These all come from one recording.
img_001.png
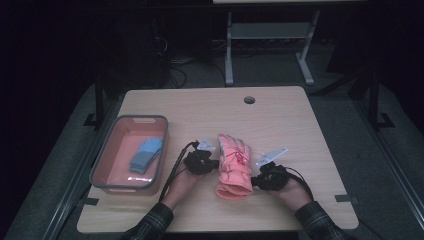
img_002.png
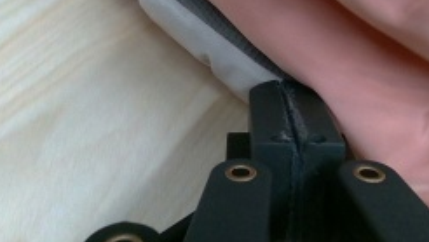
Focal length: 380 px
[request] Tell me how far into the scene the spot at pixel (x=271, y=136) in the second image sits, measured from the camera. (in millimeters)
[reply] 79 millimetres.
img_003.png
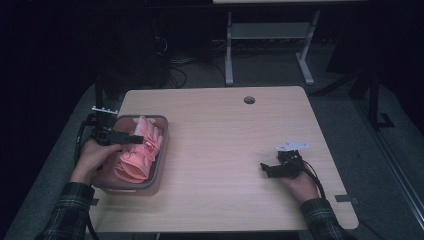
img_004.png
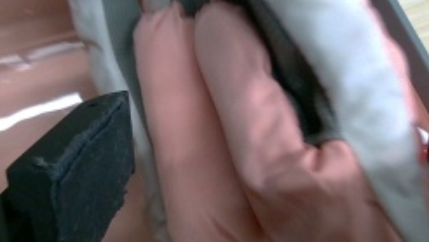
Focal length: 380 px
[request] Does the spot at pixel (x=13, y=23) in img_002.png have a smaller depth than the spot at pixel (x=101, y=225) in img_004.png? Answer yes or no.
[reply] No.
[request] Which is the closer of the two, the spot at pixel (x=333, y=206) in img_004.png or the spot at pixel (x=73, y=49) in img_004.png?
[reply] The spot at pixel (x=333, y=206) in img_004.png.
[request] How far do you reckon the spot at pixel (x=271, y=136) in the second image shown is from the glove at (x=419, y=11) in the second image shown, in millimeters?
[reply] 46 millimetres.
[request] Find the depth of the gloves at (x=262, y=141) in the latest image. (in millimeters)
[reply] 89 millimetres.
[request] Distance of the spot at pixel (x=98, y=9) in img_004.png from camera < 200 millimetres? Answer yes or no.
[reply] Yes.
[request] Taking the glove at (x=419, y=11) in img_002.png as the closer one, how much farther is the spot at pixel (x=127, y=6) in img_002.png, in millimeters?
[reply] 55 millimetres.
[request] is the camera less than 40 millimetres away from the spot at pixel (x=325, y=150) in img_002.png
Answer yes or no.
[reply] No.
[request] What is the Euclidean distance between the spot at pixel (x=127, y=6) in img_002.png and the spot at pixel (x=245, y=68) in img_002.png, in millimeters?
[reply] 62 millimetres.
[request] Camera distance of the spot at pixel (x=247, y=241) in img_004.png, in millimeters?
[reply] 97 millimetres.
